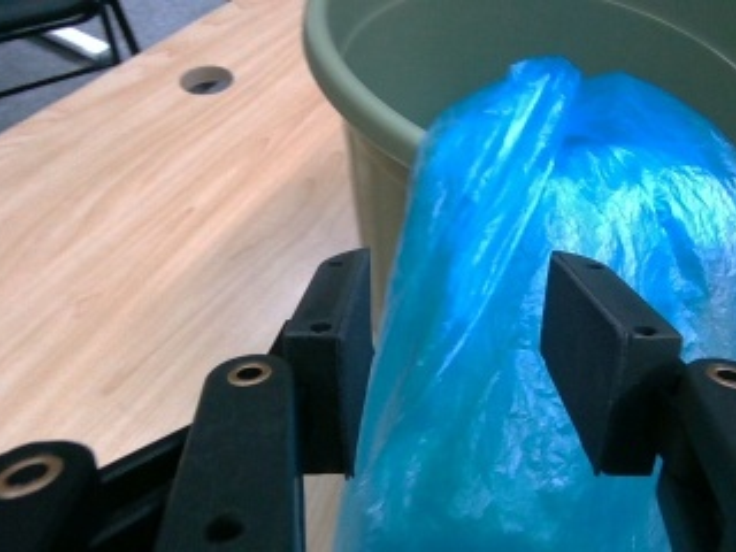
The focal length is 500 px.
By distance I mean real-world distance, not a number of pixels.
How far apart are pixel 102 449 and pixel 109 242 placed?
0.506 feet

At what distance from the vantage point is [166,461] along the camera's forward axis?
68mm

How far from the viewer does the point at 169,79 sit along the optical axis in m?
0.50

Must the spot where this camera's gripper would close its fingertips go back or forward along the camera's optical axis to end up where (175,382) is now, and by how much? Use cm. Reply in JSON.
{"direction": "forward", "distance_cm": 19.9}

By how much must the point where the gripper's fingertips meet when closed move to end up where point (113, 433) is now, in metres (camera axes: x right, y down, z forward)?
(-0.162, 0.081, 0.181)

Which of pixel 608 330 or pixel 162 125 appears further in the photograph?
pixel 162 125

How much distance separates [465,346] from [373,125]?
0.09 meters

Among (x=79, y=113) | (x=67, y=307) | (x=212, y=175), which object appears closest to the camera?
(x=67, y=307)

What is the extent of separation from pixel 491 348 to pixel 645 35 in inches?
8.89

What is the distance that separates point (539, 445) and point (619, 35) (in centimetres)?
24.1

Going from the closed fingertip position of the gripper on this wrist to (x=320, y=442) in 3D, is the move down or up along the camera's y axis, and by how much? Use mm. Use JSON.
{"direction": "down", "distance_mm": 18}

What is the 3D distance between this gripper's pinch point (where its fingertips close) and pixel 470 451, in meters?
0.05

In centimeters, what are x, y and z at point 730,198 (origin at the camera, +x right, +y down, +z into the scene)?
(10.9, -2.3, 14.0)

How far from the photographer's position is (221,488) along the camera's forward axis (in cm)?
5.3

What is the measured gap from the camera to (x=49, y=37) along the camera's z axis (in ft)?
5.29

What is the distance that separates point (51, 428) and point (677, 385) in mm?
325

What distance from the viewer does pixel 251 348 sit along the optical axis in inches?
12.81

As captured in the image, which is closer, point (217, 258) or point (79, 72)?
point (217, 258)

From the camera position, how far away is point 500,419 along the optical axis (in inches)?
5.10

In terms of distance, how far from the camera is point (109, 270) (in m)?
0.36

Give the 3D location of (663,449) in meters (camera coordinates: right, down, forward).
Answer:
(0.044, 0.026, 0.070)

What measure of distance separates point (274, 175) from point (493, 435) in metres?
0.33

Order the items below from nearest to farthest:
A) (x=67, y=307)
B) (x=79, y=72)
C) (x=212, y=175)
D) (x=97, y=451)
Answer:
(x=97, y=451) → (x=67, y=307) → (x=212, y=175) → (x=79, y=72)

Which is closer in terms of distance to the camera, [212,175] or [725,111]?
[725,111]

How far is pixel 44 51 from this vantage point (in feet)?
5.15

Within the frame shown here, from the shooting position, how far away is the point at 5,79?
1478 millimetres

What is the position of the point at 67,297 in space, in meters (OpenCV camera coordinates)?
(-0.197, 0.014, 0.348)
